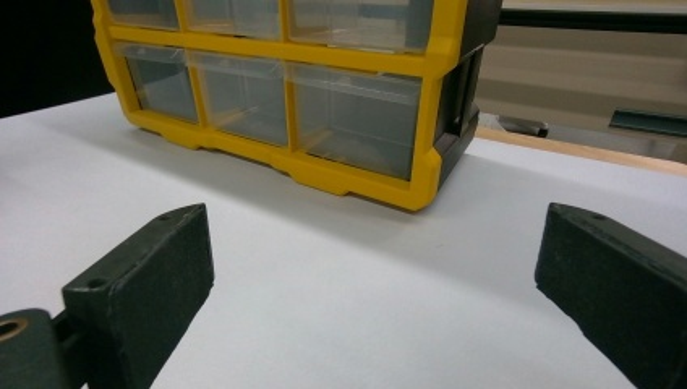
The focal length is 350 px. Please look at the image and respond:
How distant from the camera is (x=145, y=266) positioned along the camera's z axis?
0.221 feet

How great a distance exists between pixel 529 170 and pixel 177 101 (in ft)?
1.244

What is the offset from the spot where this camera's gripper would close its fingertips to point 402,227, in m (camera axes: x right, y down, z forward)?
(0.037, 0.016, 0.156)

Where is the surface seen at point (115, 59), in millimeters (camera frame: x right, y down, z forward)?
(-256, -154, 394)

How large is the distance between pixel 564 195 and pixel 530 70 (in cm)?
110.5

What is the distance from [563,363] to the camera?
0.566 ft

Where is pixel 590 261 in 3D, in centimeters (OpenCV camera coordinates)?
(5.7, 1.5, 8.1)

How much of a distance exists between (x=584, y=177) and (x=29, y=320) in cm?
39.8

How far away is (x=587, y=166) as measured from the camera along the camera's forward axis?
353 millimetres

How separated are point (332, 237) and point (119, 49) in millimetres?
327

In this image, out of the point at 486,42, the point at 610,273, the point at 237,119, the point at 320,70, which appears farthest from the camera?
the point at 237,119

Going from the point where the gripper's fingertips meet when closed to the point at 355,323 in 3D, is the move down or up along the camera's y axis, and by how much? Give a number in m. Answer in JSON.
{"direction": "down", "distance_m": 0.063}

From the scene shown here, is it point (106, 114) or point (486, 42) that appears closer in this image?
point (486, 42)

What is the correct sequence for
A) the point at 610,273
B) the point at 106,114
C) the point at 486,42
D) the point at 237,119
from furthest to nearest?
the point at 106,114 > the point at 237,119 > the point at 486,42 > the point at 610,273

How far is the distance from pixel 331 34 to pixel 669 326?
0.825ft

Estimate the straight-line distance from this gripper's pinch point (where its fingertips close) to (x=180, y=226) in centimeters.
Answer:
5.6

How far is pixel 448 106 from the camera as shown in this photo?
0.266 m

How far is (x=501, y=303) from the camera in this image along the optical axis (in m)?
0.205

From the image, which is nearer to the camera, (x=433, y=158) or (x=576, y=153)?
(x=433, y=158)

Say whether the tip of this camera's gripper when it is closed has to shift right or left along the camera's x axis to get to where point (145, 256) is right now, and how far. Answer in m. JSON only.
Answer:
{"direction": "left", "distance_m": 0.047}

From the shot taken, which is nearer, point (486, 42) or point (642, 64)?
point (486, 42)

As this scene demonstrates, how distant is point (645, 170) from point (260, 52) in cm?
38.4

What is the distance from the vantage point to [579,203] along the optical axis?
29.7cm

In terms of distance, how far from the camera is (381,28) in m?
0.239

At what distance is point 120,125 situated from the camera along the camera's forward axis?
45.2 cm

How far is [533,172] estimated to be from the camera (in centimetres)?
34.3

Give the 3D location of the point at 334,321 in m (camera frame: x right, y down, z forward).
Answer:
(-0.004, 0.070, 0.196)
